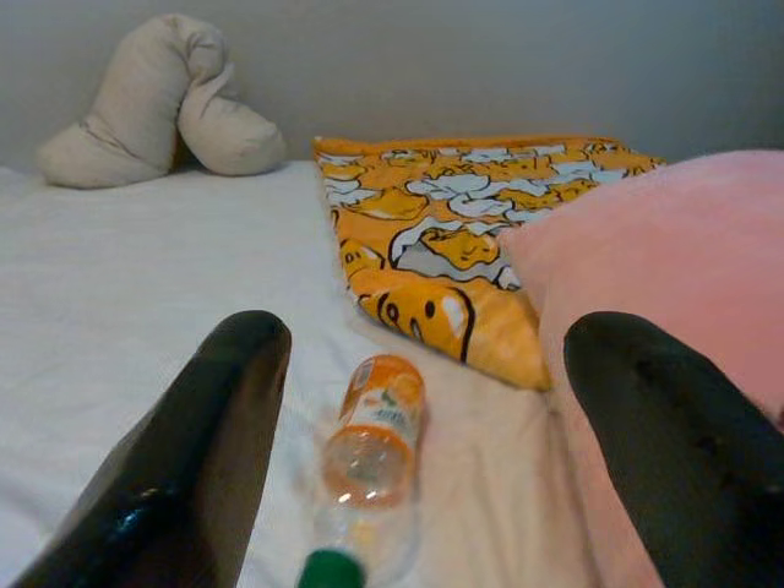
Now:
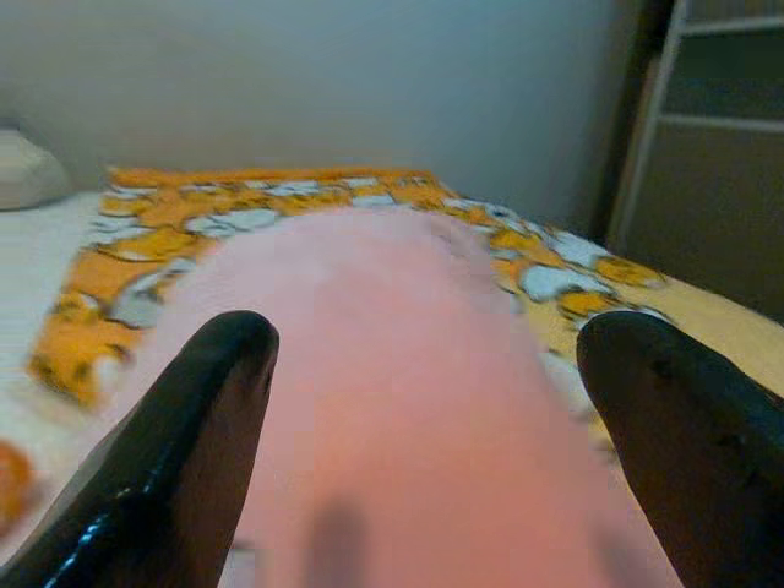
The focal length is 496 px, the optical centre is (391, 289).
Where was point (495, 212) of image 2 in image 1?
hidden
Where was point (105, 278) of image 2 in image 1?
[370, 233]
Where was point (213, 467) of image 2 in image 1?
on the gripper
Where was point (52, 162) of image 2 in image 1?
[276, 132]
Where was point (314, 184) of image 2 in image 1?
[504, 151]
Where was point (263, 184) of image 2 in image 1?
[457, 151]
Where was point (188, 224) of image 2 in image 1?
[409, 187]
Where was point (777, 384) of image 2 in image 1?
out of view
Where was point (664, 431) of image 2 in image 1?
on the gripper
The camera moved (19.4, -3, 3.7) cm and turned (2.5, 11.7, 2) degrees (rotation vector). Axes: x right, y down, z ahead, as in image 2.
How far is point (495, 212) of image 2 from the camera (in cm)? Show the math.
In image 1: hidden, so can't triangulate
Depth by eye ~ 97.6 cm
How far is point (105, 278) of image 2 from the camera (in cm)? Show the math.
In image 1: (370, 233)
Lens distortion: small
Without the rotation = (370, 233) rotated by (-2.5, -11.7, -2) degrees = (265, 256)
Disparity in x = 265 - 105 = 160 px
Pixels from centre = 265 - 391 = -126 px
Depth = (focal length * move right - pixels from centre * move ahead) / disparity = (496 * 19.4 - (-126) * 3.7) / 160 = (9622.4 - (-466.2)) / 160 = 10088.6 / 160 = 63.1 cm
